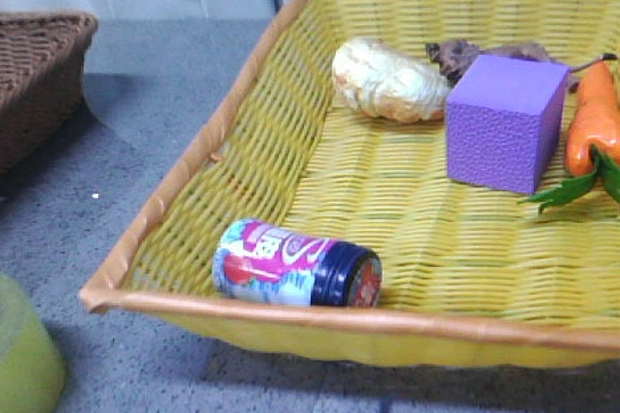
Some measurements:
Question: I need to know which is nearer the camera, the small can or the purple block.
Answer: The small can

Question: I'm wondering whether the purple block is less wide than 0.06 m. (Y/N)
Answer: N

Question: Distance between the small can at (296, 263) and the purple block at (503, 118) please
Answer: Approx. 0.164 m

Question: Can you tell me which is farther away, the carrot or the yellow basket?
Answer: The carrot

